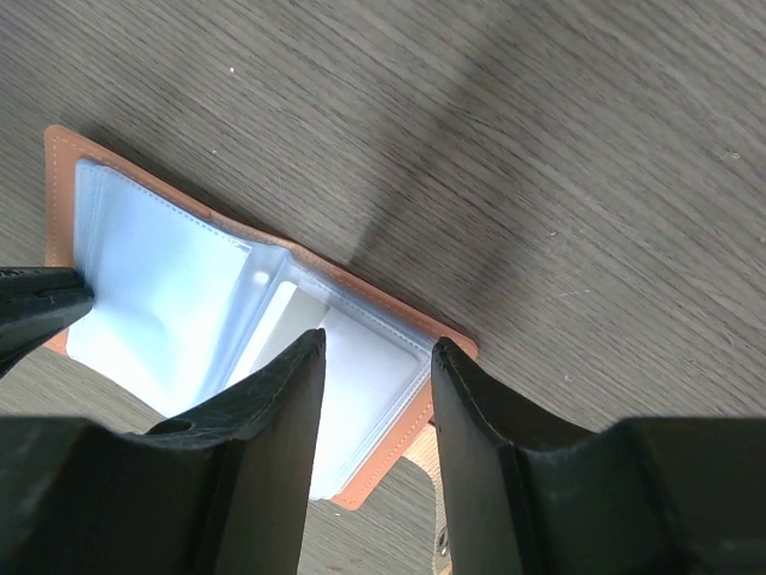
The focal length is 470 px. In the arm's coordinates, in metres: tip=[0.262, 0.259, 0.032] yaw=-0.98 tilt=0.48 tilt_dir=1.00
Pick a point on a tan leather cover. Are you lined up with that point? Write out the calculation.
Tan leather cover: pixel (67, 146)
Where the gripper would land: (383, 326)
Offset right in the image ≈ -0.107 m
Offset up in the image ≈ 0.056 m
Image right, in the arm's axes = (cos(yaw), sin(yaw)) = (cos(-0.98), sin(-0.98)) = (0.557, -0.830)
Image up, in the arm's axes = (-sin(yaw), cos(yaw)) = (0.830, 0.557)
Move = offset right · image right + offset up · image up = -0.107 · (0.557, -0.830) + 0.056 · (0.830, 0.557) = (-0.013, 0.120) m
Goal = tip + move = (0.262, 0.259) + (-0.013, 0.120) = (0.249, 0.379) m
Length of the move = √((-0.013)² + 0.120²) = 0.121 m
Lined up (within 0.02 m)? 0.121 ≥ 0.02, so no
